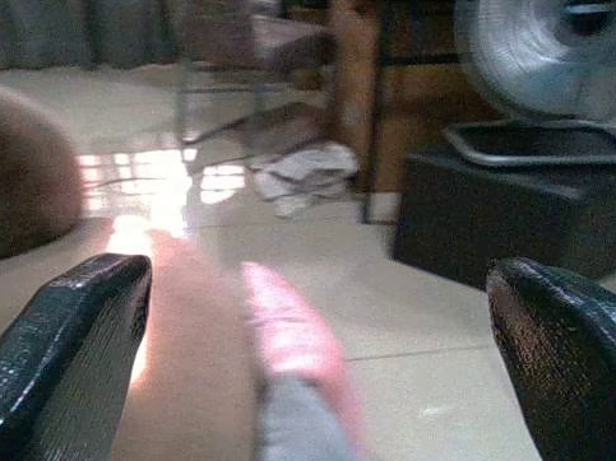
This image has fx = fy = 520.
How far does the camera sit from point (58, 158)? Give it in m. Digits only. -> 0.81
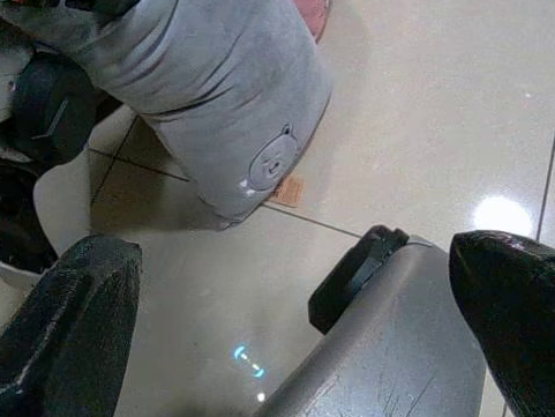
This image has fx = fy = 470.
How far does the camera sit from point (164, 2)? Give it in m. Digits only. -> 0.37
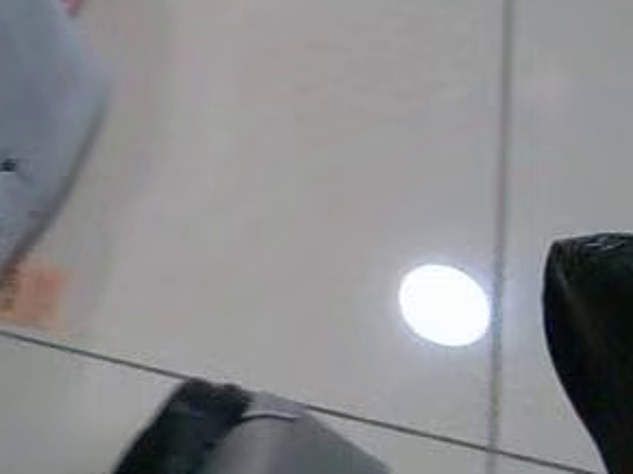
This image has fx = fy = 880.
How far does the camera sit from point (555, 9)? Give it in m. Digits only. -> 0.81
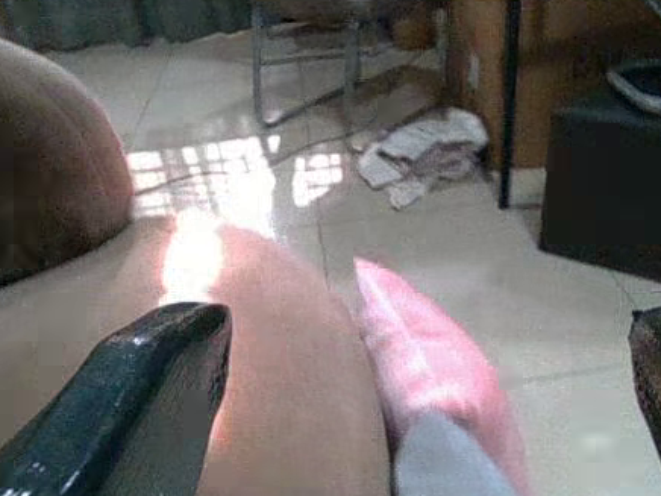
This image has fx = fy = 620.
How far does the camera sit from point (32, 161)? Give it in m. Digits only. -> 0.71
